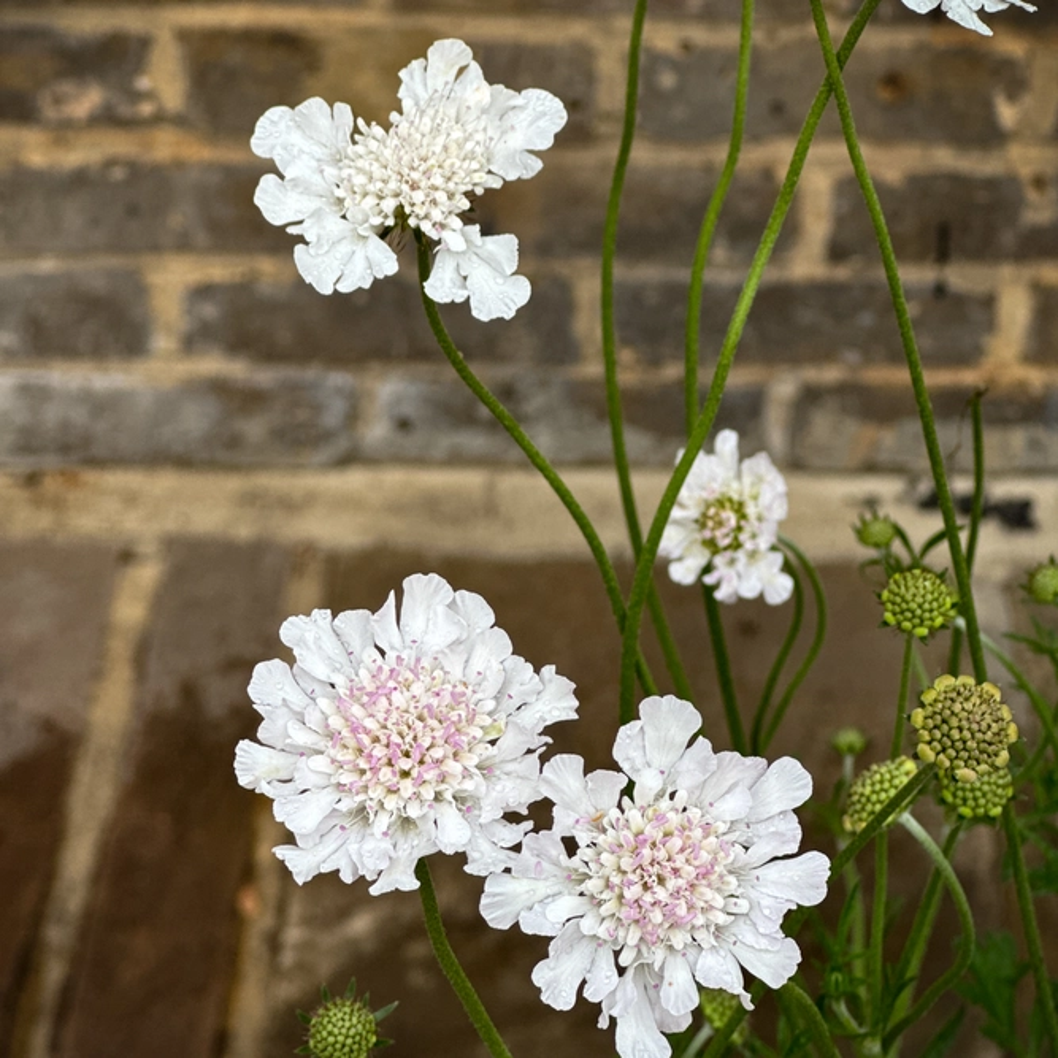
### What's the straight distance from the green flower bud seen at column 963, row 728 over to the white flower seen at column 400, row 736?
90 millimetres or so.

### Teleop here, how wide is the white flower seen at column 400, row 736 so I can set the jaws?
Close to 50 millimetres.

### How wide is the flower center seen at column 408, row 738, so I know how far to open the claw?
About 28 millimetres across.

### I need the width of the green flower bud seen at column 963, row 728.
roughly 17 millimetres

